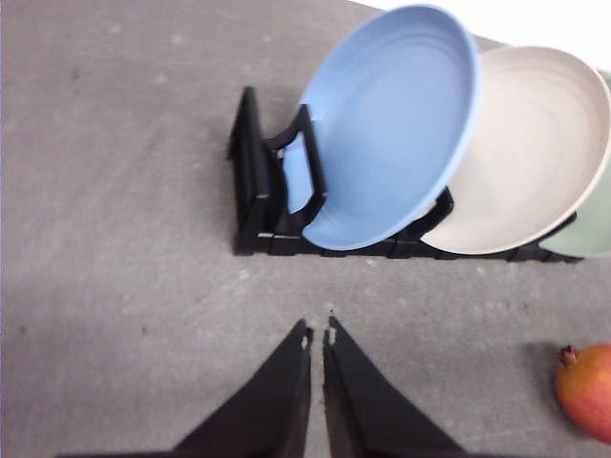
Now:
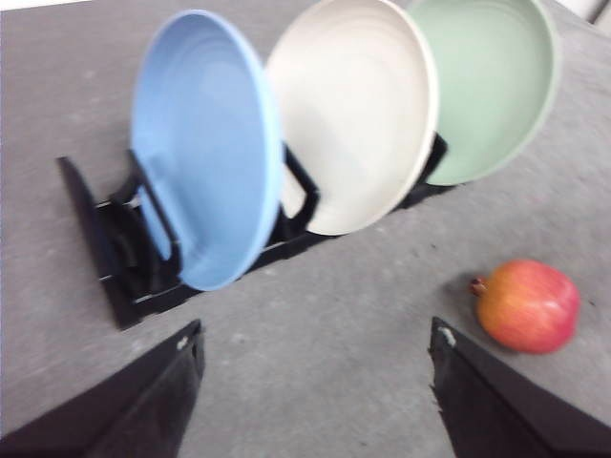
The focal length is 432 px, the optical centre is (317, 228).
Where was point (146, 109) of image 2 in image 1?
[326, 78]
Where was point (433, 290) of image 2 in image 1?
[517, 345]
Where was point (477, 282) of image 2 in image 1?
[570, 351]
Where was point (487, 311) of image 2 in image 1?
[572, 381]
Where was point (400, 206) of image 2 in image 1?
[505, 256]
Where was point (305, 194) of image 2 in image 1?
[434, 203]
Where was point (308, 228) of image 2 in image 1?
[422, 237]
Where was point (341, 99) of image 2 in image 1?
[498, 135]
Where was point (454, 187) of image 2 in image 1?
[559, 260]
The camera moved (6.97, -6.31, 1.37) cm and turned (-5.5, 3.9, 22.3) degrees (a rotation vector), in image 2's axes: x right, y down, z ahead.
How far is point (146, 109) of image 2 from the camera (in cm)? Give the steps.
In image 1: (326, 78)
Lens distortion: small
Without the rotation = (326, 78) rotated by (5.5, -3.9, -22.3) degrees = (229, 44)
Shift in x = 229 − 146 = 83 px
Pixels from centre = 229 − 317 = -88 px
Depth = (focal length × move right − pixels from centre × move ahead) ÷ shift = (432 × 6.97 − (-88) × 1.37) ÷ 83 = (3011.04 − (-120.56)) ÷ 83 = 3131.6 ÷ 83 = 37.7 cm
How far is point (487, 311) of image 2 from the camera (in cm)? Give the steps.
In image 1: (572, 381)
Lens distortion: small
Without the rotation = (572, 381) rotated by (5.5, -3.9, -22.3) degrees = (559, 236)
Shift in y = 236 − 311 = -75 px
Pixels from centre = 236 − 228 = 8 px
Depth = (focal length × move down − pixels from centre × move ahead) ÷ shift = (432 × (-6.31) − 8 × 1.37) ÷ (-75) = (-2725.92 − 10.96) ÷ (-75) = -2736.88 ÷ (-75) = 36.5 cm
